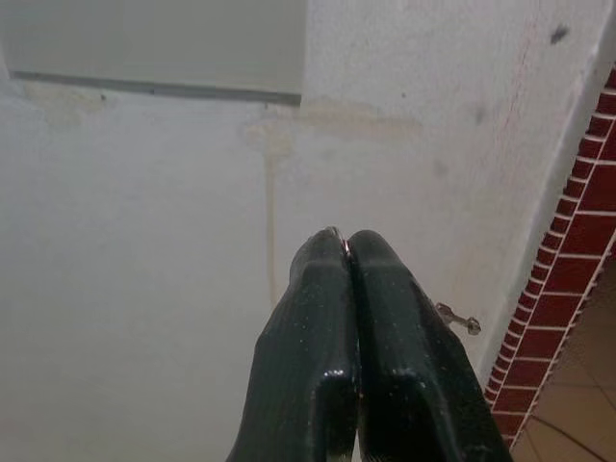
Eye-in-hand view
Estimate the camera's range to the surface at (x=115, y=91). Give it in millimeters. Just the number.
388
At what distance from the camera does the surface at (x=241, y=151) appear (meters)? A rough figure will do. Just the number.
0.41
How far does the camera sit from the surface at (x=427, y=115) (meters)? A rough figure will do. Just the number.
0.38
